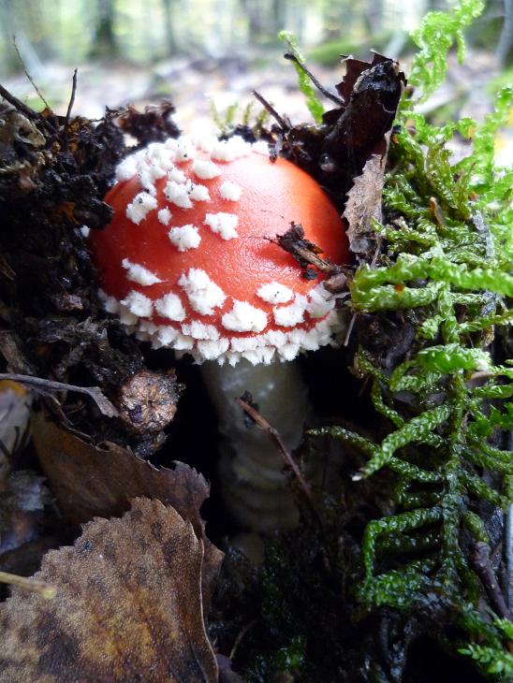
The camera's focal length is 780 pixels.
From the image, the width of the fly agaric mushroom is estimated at four centimetres.
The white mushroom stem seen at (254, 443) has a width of two centimetres.
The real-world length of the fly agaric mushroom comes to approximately seven centimetres.
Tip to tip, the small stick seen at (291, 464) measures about four centimetres.
